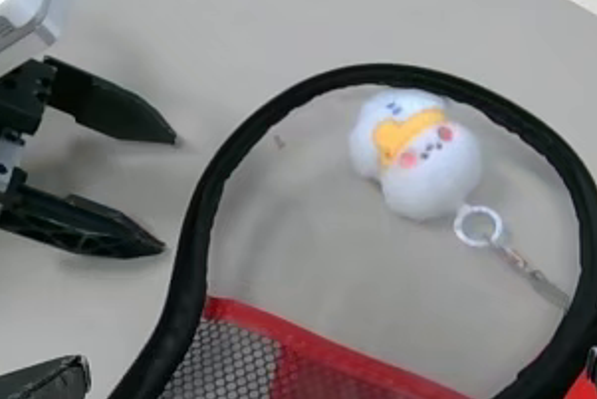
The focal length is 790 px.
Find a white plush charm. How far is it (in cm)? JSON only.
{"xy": [421, 153], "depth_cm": 35.2}
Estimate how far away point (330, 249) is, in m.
0.36
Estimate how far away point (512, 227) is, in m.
0.37
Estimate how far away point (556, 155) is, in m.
0.37
